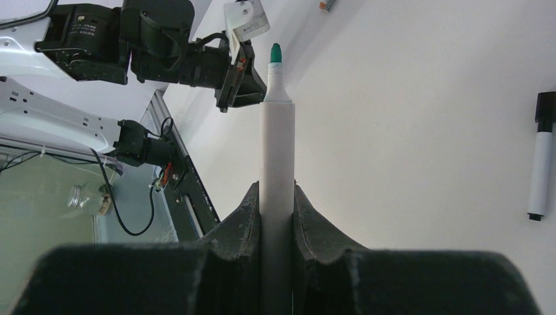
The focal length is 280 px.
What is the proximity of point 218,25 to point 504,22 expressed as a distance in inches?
23.49

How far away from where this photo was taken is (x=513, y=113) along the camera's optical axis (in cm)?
24.7

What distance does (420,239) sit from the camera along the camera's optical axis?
10.86 inches

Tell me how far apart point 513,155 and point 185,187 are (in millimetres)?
558

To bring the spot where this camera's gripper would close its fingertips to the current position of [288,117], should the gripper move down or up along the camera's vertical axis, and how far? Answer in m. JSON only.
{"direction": "up", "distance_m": 0.030}

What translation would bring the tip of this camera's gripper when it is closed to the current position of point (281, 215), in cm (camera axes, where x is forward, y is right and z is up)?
(-5.2, 0.2, -0.3)

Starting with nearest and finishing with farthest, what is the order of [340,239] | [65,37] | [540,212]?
[340,239]
[540,212]
[65,37]

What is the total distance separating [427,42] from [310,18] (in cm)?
21.4

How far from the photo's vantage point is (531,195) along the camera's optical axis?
0.223 meters

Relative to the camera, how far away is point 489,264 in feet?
0.109

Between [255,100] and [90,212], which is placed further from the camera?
[90,212]

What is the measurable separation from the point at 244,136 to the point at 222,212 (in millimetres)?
143

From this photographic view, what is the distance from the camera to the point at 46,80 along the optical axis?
0.737 metres

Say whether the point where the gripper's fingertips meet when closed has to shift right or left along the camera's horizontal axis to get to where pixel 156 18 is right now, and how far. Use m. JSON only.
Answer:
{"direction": "left", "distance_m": 0.128}

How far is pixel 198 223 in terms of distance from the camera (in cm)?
55.3

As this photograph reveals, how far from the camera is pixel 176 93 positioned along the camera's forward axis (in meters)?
0.782

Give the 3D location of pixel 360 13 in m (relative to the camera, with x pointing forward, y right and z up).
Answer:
(0.393, 0.112, 0.202)

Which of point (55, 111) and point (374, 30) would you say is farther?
point (55, 111)

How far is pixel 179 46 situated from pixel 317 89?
0.196 m

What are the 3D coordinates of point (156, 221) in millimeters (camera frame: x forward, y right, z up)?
(677, -298, -154)

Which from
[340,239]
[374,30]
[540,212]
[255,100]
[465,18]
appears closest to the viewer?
[340,239]

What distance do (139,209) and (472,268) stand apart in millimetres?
845

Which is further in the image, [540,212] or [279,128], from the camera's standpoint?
[540,212]

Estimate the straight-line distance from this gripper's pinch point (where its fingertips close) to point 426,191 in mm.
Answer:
200

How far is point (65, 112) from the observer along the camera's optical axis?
0.495m

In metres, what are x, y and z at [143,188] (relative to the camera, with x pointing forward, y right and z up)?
(0.778, -0.377, -0.084)

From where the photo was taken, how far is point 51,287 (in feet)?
0.102
